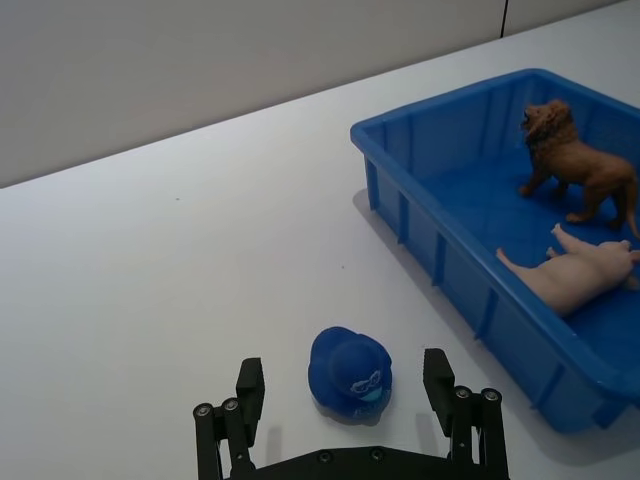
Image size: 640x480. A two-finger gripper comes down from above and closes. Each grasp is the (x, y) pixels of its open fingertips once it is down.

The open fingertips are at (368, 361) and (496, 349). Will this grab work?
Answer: No

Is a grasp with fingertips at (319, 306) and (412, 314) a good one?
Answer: No

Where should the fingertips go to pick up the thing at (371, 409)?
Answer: [[291, 384], [410, 365]]

